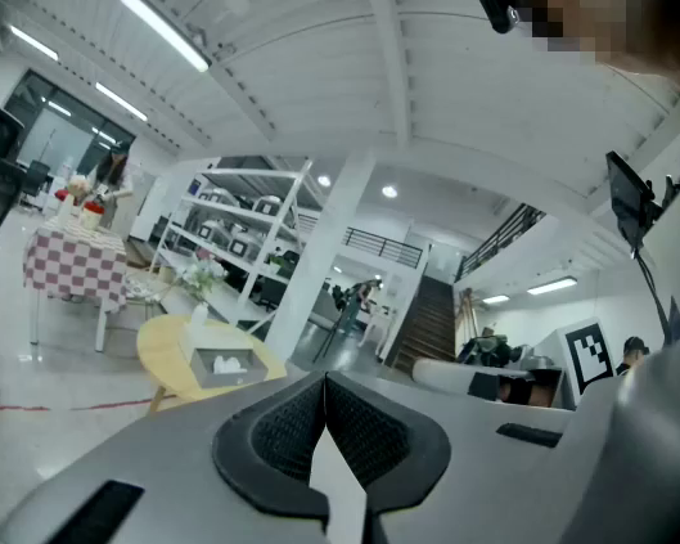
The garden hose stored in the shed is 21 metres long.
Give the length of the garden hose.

21 metres

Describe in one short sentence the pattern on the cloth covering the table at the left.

The cloth has a checkered pattern of dark reddish and pale squares.

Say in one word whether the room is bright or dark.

Bright

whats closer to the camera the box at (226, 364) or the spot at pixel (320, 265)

box at (226, 364)

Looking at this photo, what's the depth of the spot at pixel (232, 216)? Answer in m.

2.08

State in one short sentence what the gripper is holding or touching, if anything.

The gripper is holding a thin white object between its jaws.

